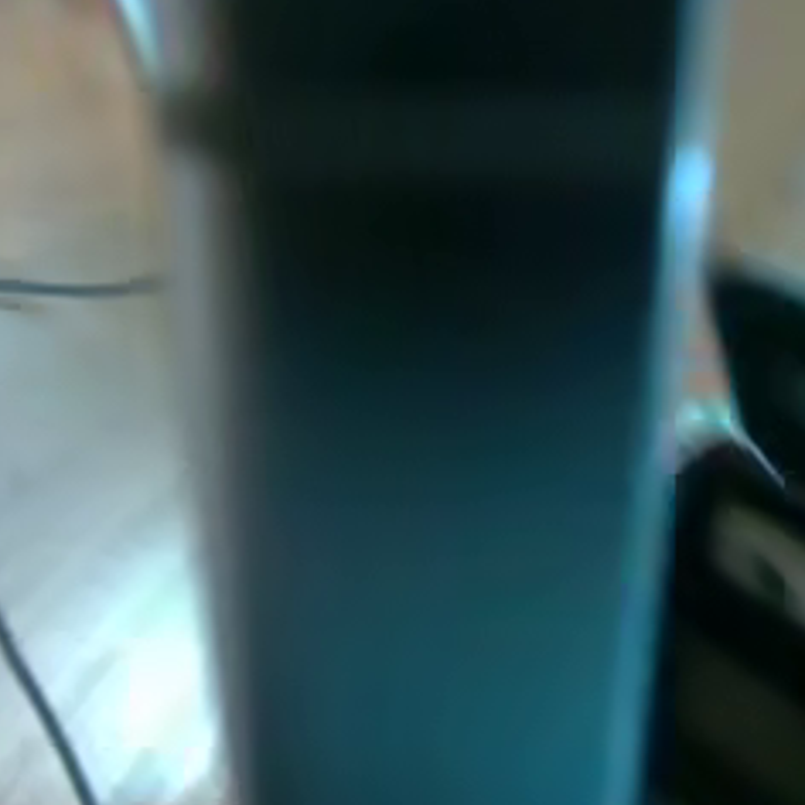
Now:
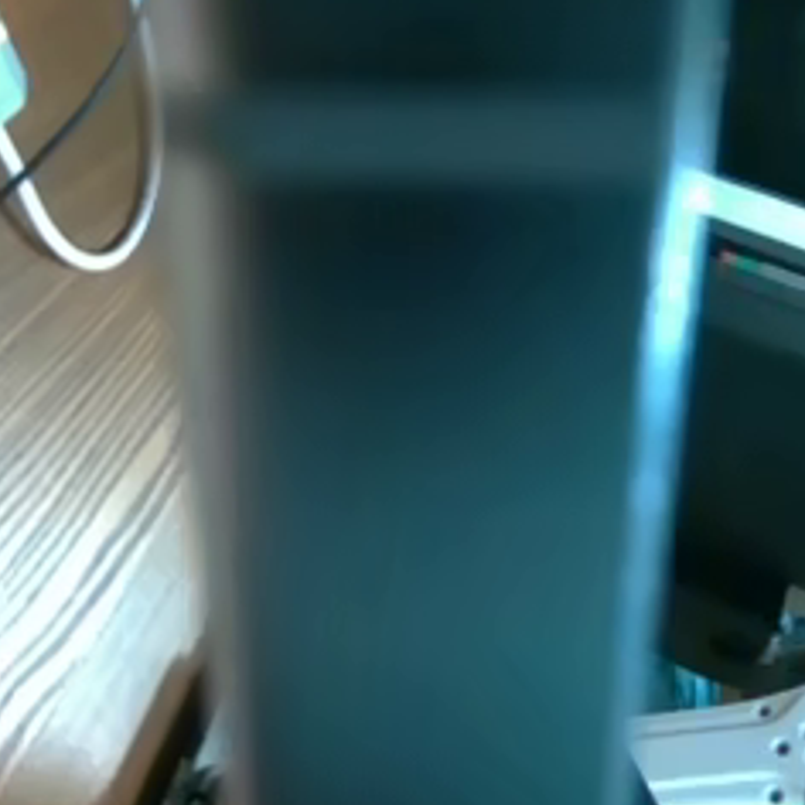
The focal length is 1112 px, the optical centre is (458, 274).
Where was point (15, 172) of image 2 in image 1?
hidden
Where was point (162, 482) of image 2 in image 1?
hidden
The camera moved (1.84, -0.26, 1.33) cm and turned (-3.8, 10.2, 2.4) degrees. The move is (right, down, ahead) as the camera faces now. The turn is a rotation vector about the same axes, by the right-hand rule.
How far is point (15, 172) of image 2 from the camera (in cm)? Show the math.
In image 1: hidden, so can't triangulate
Depth ≈ 55.4 cm
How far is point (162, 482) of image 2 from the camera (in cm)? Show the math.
In image 1: hidden, so can't triangulate
Depth ≈ 62.2 cm
